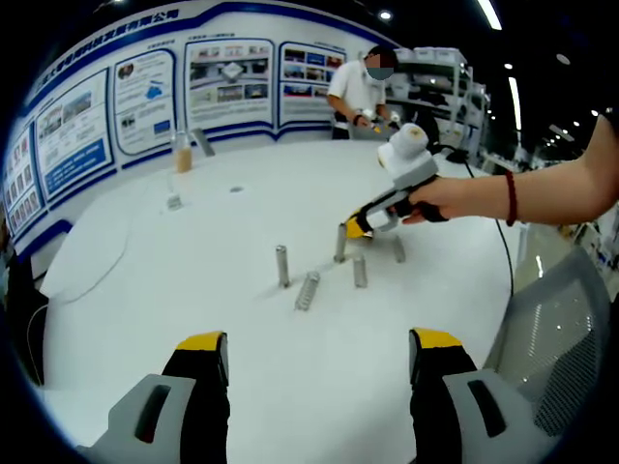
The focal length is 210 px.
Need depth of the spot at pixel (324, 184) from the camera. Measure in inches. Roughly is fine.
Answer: 21in
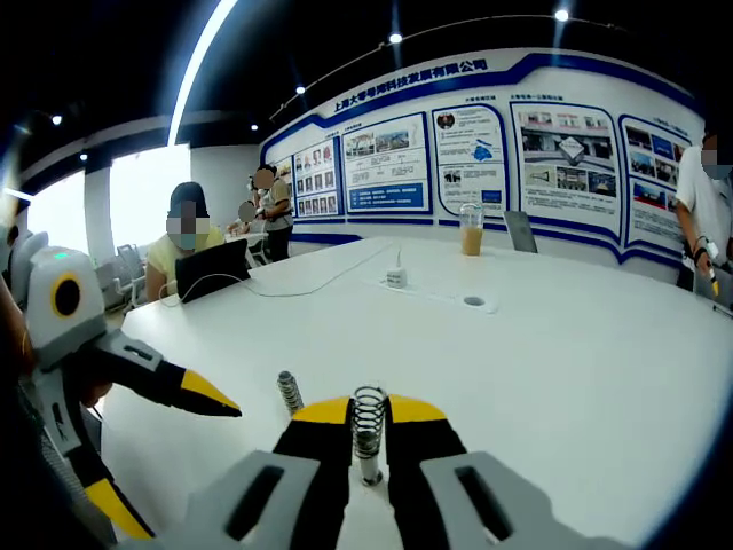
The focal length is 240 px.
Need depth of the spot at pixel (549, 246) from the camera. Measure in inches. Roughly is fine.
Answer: 63in
